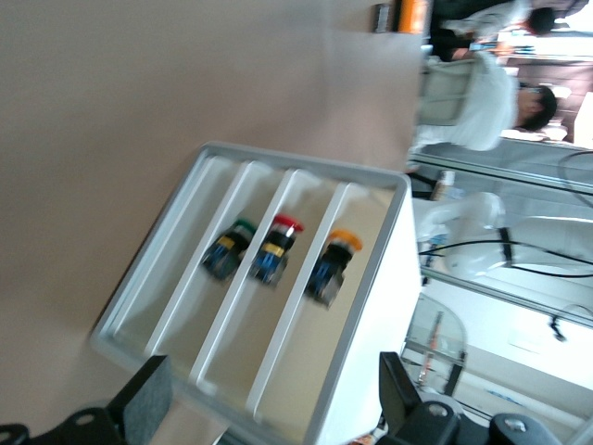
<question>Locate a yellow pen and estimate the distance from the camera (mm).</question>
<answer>no yellow pen in this image</answer>
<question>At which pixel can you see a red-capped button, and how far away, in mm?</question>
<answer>275,246, 384 millimetres</answer>
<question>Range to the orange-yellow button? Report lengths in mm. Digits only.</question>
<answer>365</answer>
